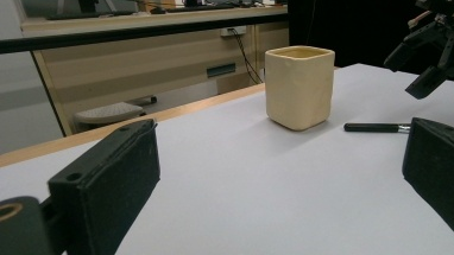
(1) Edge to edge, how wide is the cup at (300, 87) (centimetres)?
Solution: Measured across, the cup at (300, 87) comes to 9.7 cm.
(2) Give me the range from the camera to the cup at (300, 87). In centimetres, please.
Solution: Measured from the camera, the cup at (300, 87) is 34.6 cm away.
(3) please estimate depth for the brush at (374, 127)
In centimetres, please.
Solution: Judging by eye, the brush at (374, 127) is 36.8 cm from the camera.
